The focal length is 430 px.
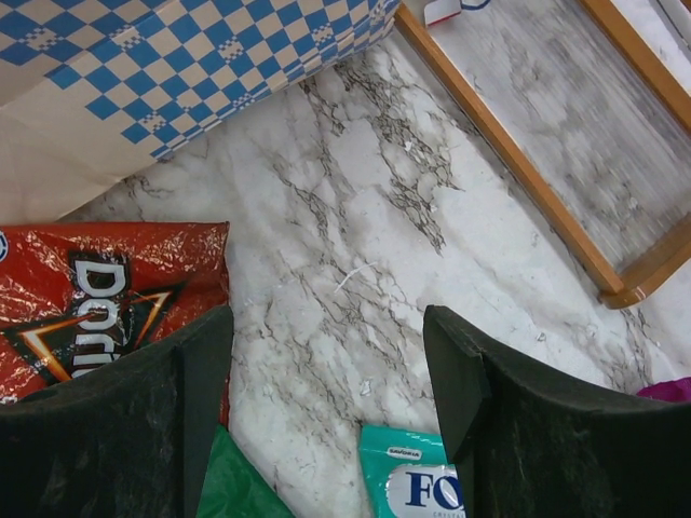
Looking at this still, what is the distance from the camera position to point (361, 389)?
303 mm

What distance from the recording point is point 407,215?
13.13 inches

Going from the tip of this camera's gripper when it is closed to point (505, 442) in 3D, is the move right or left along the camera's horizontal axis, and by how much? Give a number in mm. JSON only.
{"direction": "right", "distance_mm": 36}

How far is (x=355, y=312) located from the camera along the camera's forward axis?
1.027 ft

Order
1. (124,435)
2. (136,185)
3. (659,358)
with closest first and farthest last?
(124,435)
(136,185)
(659,358)

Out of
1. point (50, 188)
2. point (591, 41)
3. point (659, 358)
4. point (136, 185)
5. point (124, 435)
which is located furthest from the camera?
point (591, 41)

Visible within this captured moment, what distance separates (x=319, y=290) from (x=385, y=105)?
0.163m

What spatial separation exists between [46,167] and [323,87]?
205 mm

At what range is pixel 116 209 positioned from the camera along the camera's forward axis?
30.2cm

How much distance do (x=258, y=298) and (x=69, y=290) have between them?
11.7 centimetres

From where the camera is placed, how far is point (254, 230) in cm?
31.4

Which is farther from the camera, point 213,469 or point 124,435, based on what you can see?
point 213,469

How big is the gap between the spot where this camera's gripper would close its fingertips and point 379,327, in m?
0.170

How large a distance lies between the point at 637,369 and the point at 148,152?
1.293ft

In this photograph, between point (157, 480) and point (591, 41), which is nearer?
point (157, 480)

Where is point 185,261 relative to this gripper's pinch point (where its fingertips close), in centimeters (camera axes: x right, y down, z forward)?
(-9.8, -1.8, 12.5)

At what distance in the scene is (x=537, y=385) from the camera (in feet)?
0.252

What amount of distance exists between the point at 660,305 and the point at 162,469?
15.72 inches

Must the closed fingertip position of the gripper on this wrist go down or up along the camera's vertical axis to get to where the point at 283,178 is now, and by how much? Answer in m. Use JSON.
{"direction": "up", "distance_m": 0.081}

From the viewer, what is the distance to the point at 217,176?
31.7cm

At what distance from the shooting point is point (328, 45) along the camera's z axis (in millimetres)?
277

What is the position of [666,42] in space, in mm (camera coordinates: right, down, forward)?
(309, -212, 408)

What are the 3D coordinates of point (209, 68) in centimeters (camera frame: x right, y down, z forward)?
(-7.5, -10.5, 23.1)

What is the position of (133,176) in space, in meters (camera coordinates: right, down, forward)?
(-0.156, -0.062, 0.308)

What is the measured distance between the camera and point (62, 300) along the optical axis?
0.259 m

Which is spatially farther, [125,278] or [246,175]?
[246,175]

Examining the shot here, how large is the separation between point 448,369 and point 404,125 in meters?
0.272
